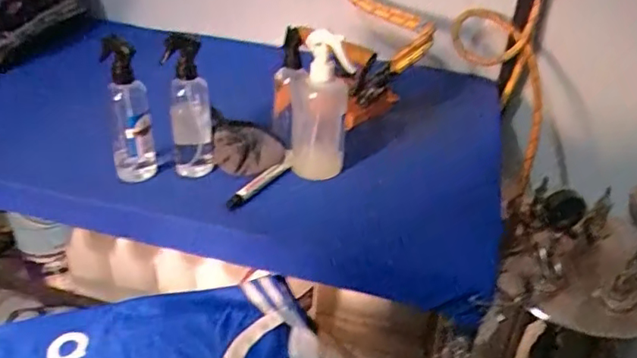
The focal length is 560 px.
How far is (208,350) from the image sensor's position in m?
0.622

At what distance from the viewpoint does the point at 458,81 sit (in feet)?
3.648

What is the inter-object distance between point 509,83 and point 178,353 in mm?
815

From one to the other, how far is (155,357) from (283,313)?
15.4cm

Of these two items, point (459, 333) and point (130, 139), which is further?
point (130, 139)

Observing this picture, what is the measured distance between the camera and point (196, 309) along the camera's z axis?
67.9 centimetres

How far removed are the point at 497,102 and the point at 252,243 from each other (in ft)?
2.044

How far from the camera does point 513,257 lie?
3.204 ft

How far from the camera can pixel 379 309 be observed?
5.483 ft

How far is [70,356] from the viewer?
0.626 meters

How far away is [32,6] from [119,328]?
86.8 centimetres

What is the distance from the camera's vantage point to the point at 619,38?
1242 millimetres

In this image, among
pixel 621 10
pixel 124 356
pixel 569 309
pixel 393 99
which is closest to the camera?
pixel 124 356

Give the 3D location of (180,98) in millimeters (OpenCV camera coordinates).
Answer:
(-181, -106, 734)

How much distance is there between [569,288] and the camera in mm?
890

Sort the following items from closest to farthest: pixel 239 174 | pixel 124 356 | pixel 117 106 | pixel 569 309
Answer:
pixel 124 356
pixel 117 106
pixel 239 174
pixel 569 309

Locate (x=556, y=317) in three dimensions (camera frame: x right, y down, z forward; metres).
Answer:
(0.373, 0.217, 0.878)

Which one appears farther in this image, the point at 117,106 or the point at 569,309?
the point at 569,309

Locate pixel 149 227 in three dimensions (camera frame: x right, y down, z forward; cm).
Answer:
(-21.1, 6.0, 70.1)

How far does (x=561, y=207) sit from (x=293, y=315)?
16.32 inches

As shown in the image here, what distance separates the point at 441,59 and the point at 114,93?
0.705m

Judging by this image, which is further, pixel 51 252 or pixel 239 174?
pixel 51 252

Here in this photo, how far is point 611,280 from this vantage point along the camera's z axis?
86.1 cm
